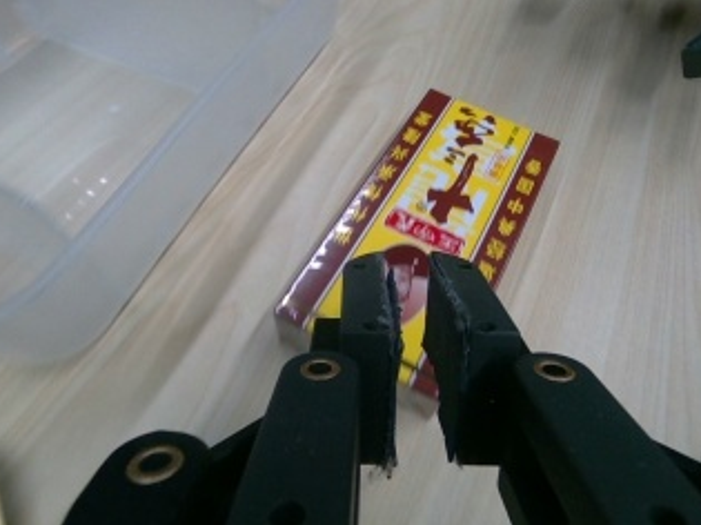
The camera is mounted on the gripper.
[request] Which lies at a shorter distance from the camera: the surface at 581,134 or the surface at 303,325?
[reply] the surface at 303,325
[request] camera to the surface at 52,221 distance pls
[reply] 192 millimeters
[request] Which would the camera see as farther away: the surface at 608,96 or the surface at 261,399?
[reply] the surface at 608,96
